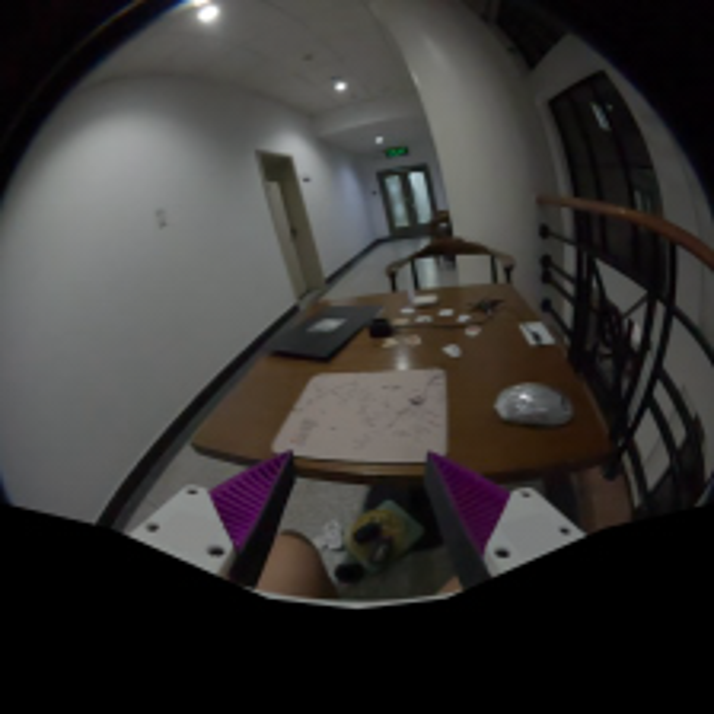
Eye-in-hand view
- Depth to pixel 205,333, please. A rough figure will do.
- Roughly 206 centimeters
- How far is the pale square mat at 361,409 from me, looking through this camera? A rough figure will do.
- Roughly 46 centimeters
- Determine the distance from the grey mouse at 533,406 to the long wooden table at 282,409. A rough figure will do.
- Roughly 43 centimeters
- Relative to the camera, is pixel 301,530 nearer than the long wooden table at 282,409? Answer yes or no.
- No
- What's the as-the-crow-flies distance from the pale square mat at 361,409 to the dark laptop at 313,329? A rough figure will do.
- Roughly 38 centimeters
